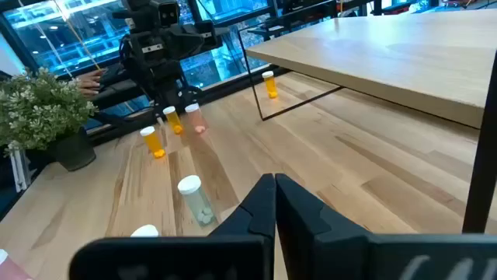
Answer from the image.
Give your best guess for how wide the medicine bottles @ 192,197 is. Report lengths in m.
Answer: 0.024 metres
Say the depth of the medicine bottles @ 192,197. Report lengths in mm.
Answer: 287 millimetres
